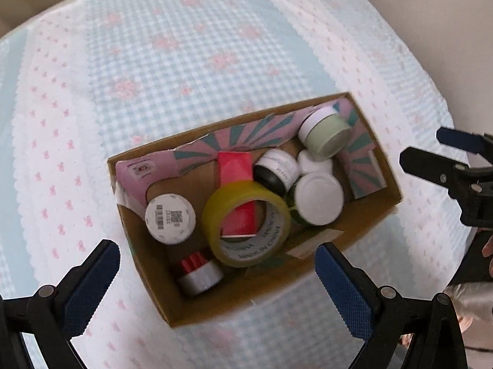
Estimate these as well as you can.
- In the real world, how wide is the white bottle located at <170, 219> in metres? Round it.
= 0.04
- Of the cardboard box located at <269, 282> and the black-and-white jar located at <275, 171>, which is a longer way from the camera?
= black-and-white jar
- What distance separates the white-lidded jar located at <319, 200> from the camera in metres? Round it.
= 0.25
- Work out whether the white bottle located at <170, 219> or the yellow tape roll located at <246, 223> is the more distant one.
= yellow tape roll
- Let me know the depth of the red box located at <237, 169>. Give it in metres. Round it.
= 0.26
